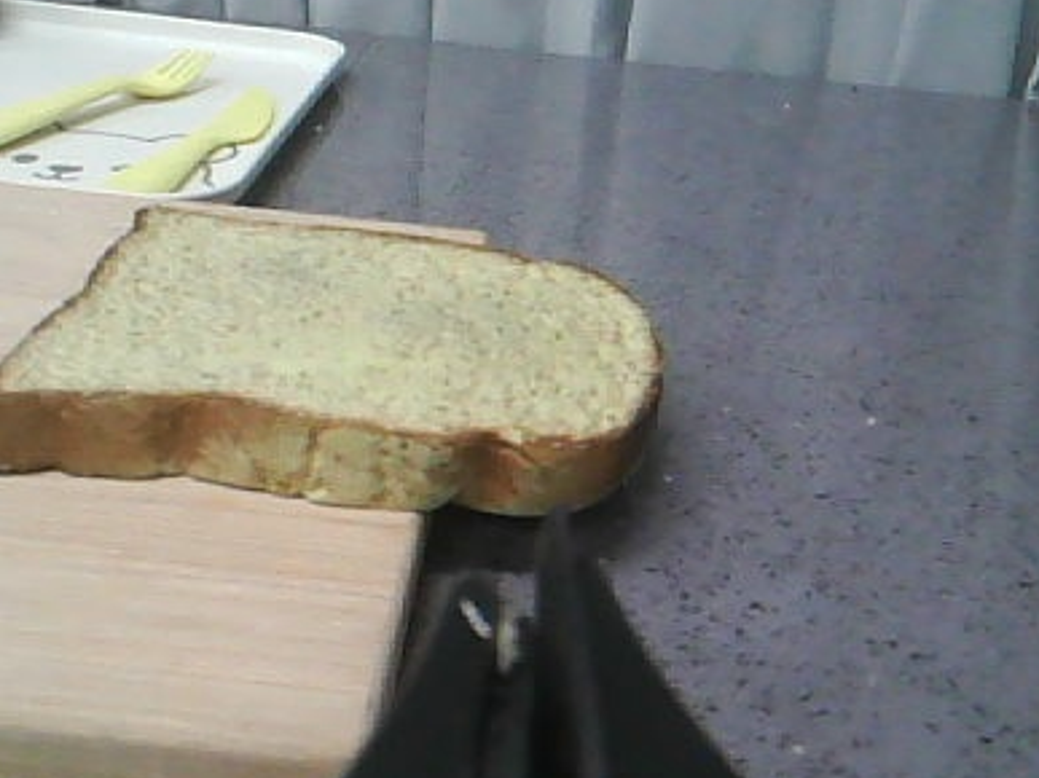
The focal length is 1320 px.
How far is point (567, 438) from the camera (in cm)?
27.5
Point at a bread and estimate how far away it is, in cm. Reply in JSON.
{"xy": [366, 368], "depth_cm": 29.2}
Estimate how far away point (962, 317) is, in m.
0.45
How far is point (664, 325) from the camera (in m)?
0.42
